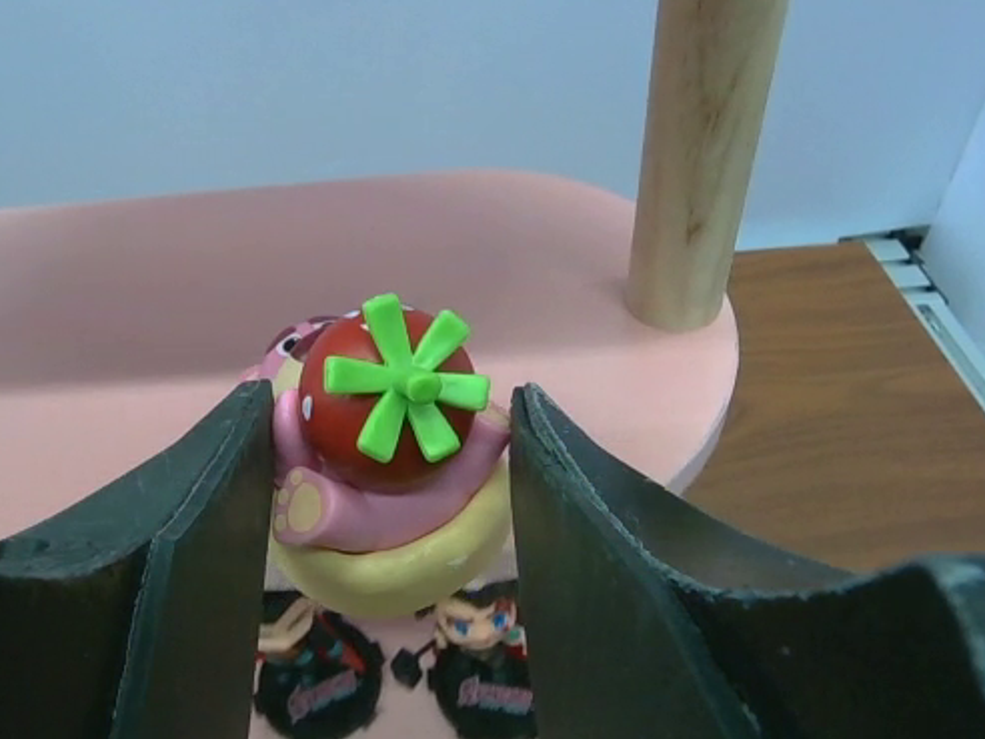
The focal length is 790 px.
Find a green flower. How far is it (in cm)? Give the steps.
Location: (407, 379)
Edge pixels: (361, 452), (453, 313)
Size in the image = √((453 - 361)² + (452 - 313)²) = 167 px
Real size ≈ 2.8 cm
Depth = focal length × real size / size in the image = 790 × 2.8 / 167 = 13.2 cm
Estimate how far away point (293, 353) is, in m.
0.15
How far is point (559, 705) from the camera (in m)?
0.10
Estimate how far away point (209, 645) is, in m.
0.09
